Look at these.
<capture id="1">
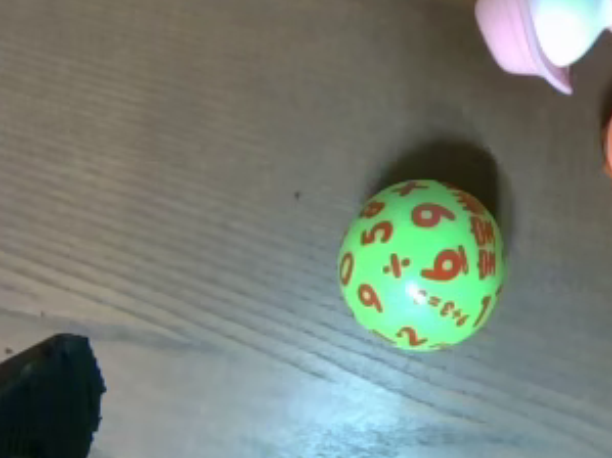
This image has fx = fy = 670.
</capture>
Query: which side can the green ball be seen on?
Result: right
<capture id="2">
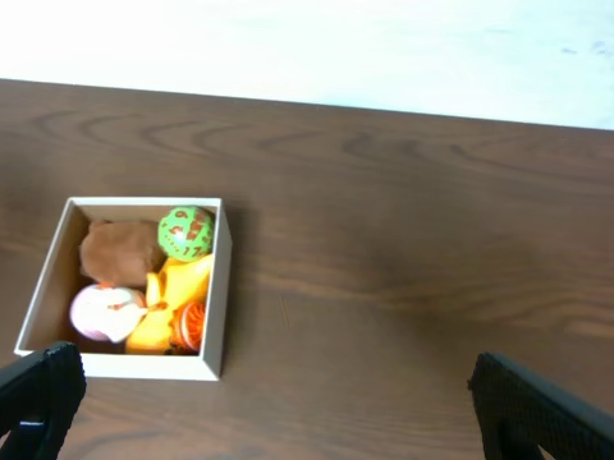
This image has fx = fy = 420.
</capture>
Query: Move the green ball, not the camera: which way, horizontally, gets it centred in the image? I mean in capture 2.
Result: right
